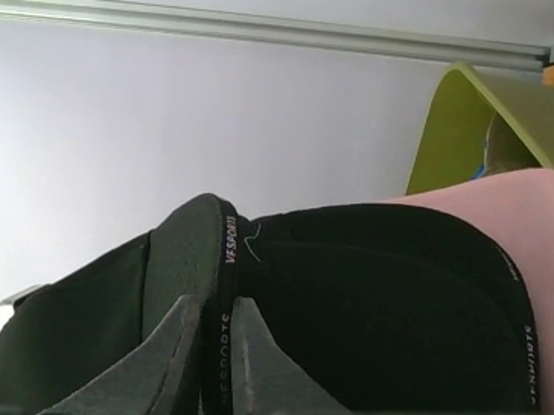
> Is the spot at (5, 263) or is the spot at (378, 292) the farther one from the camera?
The spot at (5, 263) is the more distant one.
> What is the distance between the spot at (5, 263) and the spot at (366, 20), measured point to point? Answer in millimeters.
Around 619 millimetres, point to point.
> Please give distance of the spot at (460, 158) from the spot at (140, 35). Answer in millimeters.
I get 479 millimetres.
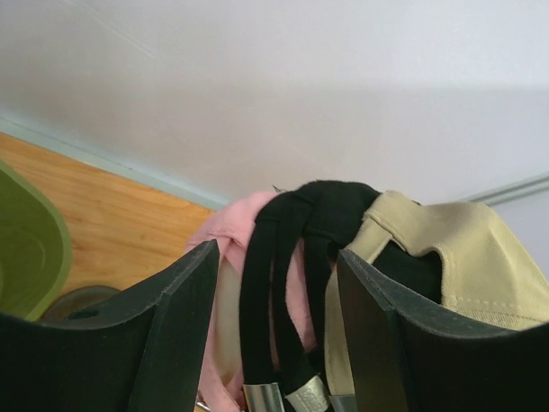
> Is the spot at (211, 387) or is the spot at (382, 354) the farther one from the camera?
The spot at (211, 387) is the more distant one.
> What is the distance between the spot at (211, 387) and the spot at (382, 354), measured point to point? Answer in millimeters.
Around 130 millimetres, point to point.
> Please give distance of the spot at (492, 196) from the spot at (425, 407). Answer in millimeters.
I get 886 millimetres.
